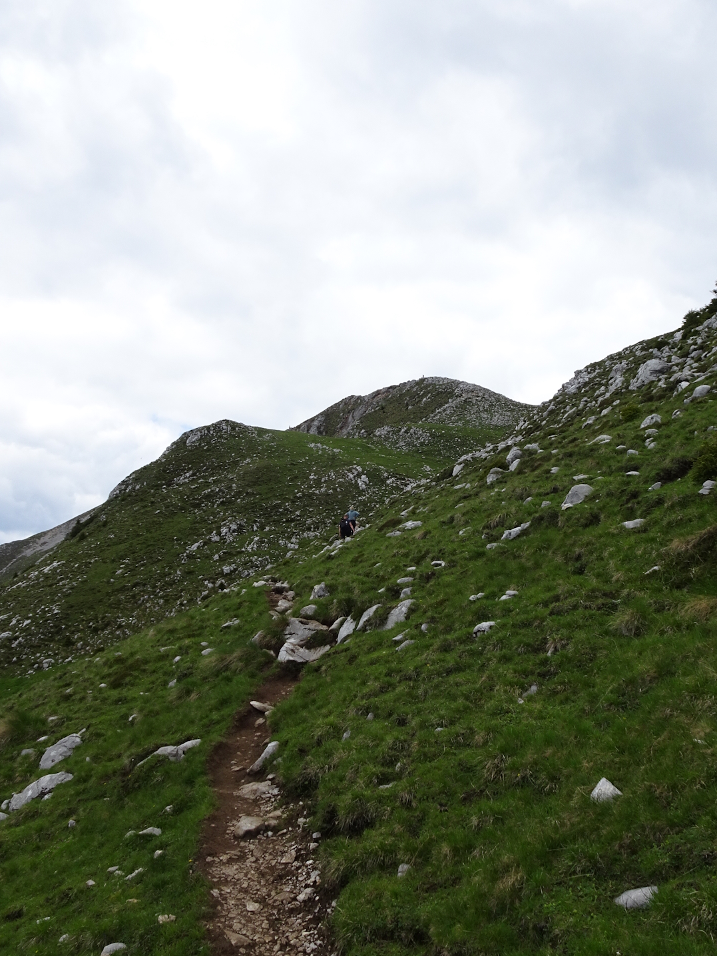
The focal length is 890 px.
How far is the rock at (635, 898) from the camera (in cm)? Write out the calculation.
Edge pixels: (614, 900), (657, 891)
Actual span ≈ 19.9 cm
Apparent span = √((657 − 614)² + (900 − 891)²) = 44 px
Distance from the camera = focal length × actual span / apparent span = 890 × 19.9 / 44 = 402.5 cm
